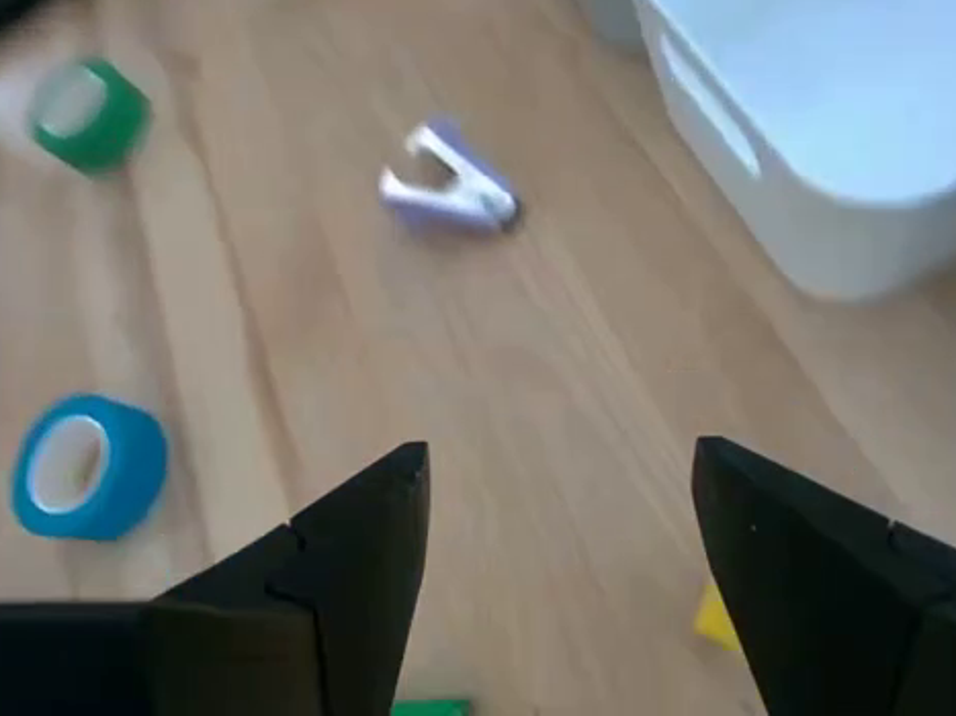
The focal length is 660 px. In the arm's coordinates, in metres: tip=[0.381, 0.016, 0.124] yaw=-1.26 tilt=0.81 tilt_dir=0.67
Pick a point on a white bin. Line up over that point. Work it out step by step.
White bin: pixel (883, 101)
Where the gripper would land: (660, 539)
Gap right in the image ≈ 0.096 m
Gap up in the image ≈ 0.153 m
Image right, in the arm's axes = (cos(yaw), sin(yaw)) = (cos(-1.26), sin(-1.26)) = (0.306, -0.952)
Image up, in the arm's axes = (-sin(yaw), cos(yaw)) = (0.952, 0.306)
Move = gap right × image right + gap up × image up = 0.096 × (0.306, -0.952) + 0.153 × (0.952, 0.306) = (0.175, -0.045) m
New position = tip + move = (0.381, 0.016) + (0.175, -0.045) = (0.556, -0.029) m
Distance to move = √(0.175² + (-0.045)²) = 0.181 m
Lined up already (within 0.02 m)? 0.181 ≥ 0.02, so no
